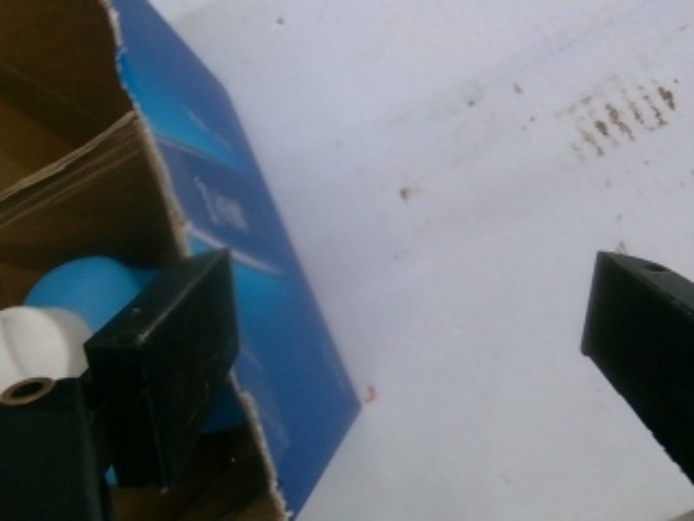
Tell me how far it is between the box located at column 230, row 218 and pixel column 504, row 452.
About 22.3 cm apart.
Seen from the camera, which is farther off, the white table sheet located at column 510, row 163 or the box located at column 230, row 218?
The white table sheet is further away.
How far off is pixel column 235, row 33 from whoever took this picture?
It's about 34.2 cm away.
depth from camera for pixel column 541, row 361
About 29.6 cm from the camera.
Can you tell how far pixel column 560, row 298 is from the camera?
About 29.7 cm from the camera.
